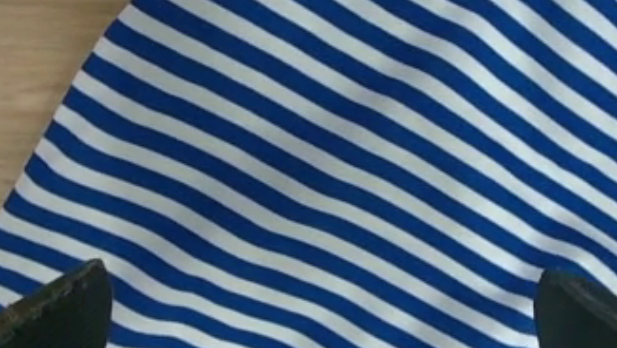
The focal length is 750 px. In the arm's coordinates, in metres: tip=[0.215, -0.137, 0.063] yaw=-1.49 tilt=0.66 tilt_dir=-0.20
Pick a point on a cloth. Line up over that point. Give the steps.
Cloth: pixel (502, 6)
Where the gripper would land: (290, 213)
Gap right in the picture ≈ 0.055 m
Gap up in the picture ≈ 0.053 m
Picture right, in the arm's axes = (cos(yaw), sin(yaw)) = (cos(-1.49), sin(-1.49)) = (0.081, -0.997)
Picture up, in the arm's axes = (-sin(yaw), cos(yaw)) = (0.997, 0.081)
Move = gap right × picture right + gap up × picture up = 0.055 × (0.081, -0.997) + 0.053 × (0.997, 0.081) = (0.057, -0.051) m
Target = tip + move = (0.215, -0.137) + (0.057, -0.051) = (0.272, -0.188) m
Length of the move = √(0.057² + (-0.051)²) = 0.076 m
Lined up already (within 0.02 m)? 0.076 ≥ 0.02, so no
